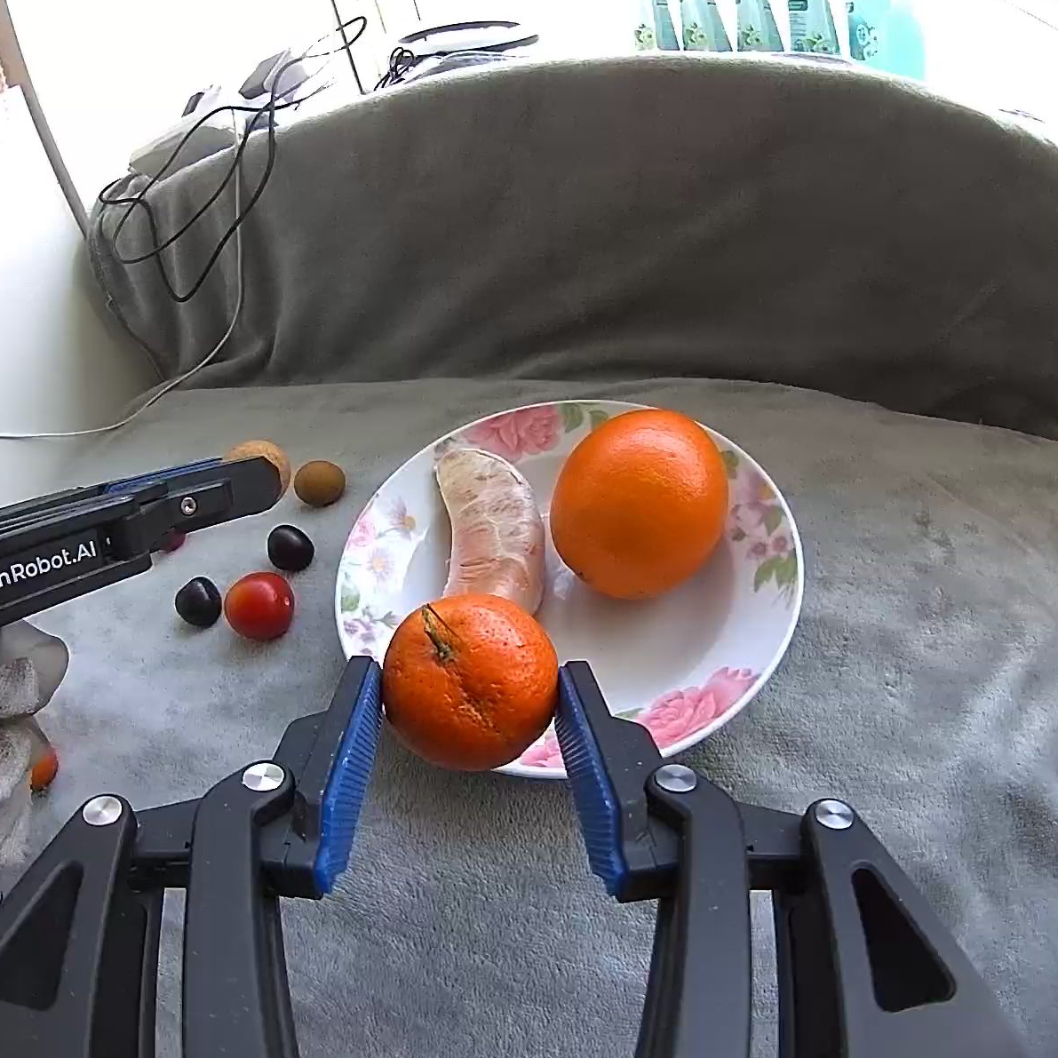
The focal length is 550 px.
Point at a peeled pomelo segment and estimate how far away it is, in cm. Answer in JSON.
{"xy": [495, 517], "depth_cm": 22.1}
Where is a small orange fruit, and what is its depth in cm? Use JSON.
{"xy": [643, 489], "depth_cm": 17.1}
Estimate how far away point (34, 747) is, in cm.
12.3
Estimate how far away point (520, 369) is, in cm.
36.0
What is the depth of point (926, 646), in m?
0.157
